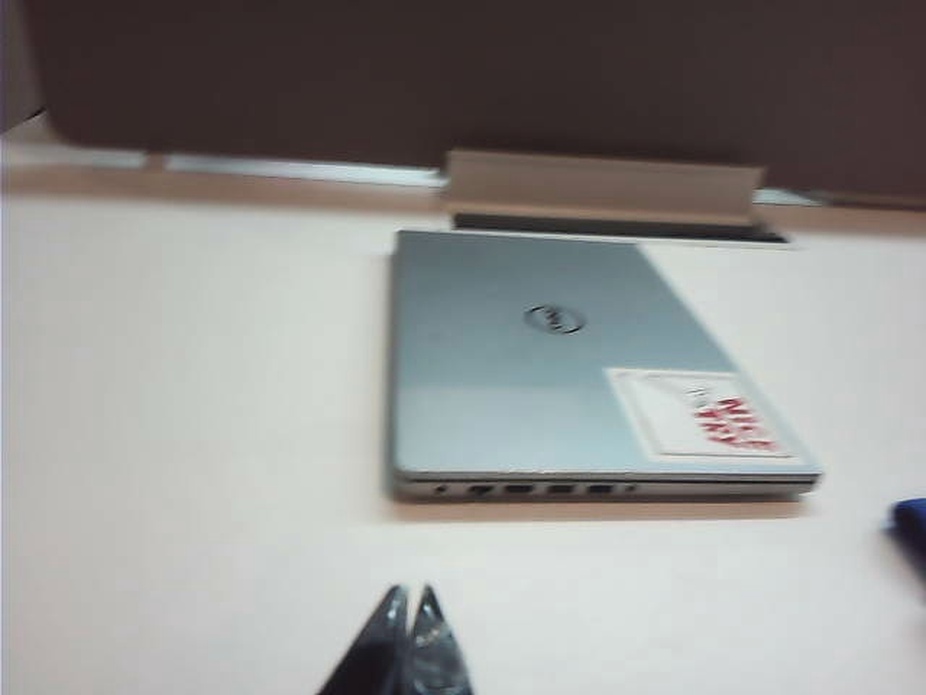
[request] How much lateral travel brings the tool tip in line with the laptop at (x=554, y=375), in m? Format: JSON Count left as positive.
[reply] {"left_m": -0.056}
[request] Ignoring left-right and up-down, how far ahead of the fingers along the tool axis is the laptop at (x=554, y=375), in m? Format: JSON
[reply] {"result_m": 0.283}
